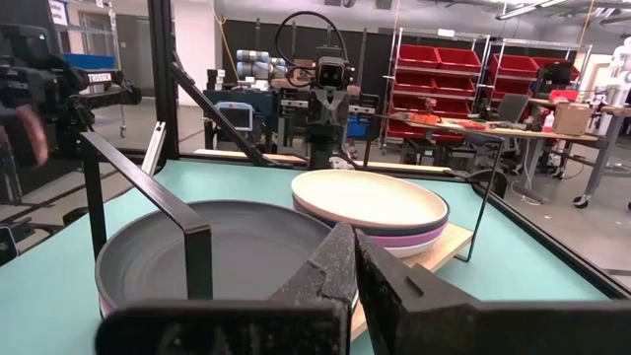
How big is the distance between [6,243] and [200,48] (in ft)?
15.379

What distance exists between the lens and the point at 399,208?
40.6cm

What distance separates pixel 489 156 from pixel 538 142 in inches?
24.50

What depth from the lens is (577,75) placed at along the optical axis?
3662mm

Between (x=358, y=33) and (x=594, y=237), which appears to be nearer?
(x=594, y=237)

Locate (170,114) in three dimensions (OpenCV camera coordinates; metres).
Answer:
(-0.331, -0.146, 0.717)

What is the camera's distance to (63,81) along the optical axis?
0.684 m

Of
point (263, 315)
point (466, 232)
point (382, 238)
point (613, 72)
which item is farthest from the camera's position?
point (613, 72)

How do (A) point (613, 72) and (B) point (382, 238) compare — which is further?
(A) point (613, 72)

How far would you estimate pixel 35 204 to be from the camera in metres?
2.338

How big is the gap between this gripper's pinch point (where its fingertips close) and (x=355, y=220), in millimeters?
214

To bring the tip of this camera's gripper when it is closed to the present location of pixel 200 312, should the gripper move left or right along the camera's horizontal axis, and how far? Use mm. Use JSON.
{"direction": "left", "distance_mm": 24}

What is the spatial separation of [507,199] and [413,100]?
66.38 inches

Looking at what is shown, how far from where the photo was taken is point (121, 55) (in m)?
4.088

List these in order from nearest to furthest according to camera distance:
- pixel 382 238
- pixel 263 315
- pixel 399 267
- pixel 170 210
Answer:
pixel 263 315 → pixel 399 267 → pixel 170 210 → pixel 382 238

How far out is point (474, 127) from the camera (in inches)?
111.98

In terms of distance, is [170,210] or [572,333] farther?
[170,210]

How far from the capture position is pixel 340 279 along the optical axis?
0.067 m

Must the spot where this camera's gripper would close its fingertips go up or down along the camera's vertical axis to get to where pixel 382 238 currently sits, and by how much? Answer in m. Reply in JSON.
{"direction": "down", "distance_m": 0.040}

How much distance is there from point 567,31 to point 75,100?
545.0cm

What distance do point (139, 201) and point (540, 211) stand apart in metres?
3.266

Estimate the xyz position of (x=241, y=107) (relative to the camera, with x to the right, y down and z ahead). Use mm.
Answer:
(-617, -583, 2599)

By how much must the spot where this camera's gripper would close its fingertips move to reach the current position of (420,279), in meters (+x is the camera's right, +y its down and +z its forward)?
(0.011, 0.002, -0.043)

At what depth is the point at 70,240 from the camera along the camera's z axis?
0.417 metres

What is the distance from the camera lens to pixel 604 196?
10.841 ft

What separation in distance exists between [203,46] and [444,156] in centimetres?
355.8

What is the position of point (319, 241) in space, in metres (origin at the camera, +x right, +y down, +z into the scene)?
(0.003, 0.061, 0.316)
